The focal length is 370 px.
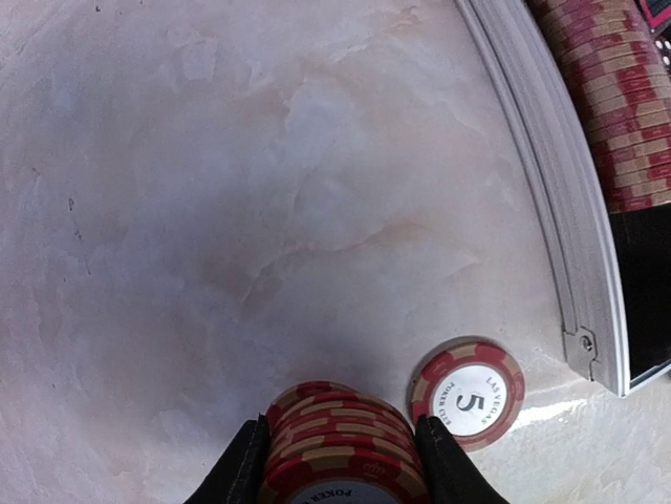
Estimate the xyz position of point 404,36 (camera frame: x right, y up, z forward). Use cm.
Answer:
(2.3, 7.3, 11.0)

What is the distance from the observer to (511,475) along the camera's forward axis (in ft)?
0.369

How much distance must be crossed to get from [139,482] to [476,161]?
0.576ft

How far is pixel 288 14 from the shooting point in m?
0.111

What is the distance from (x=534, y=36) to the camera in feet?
0.254

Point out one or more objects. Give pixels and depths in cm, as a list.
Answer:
- table (210,210): 11.3 cm
- ribbed aluminium case (556,180): 9.4 cm

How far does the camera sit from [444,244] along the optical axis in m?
0.111

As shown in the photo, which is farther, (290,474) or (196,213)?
(196,213)

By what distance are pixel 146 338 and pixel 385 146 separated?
10.2cm

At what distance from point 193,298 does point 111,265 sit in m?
0.035

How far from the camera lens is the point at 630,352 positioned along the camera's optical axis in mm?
80

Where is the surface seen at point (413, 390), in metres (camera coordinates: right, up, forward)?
(0.025, -0.044, 0.111)

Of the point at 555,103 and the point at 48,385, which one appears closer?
the point at 555,103

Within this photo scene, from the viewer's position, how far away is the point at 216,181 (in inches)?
4.44

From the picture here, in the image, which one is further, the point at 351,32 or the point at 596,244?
the point at 351,32

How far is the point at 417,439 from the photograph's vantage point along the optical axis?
0.281ft

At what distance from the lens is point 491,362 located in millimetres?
109

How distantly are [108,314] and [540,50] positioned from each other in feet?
0.524
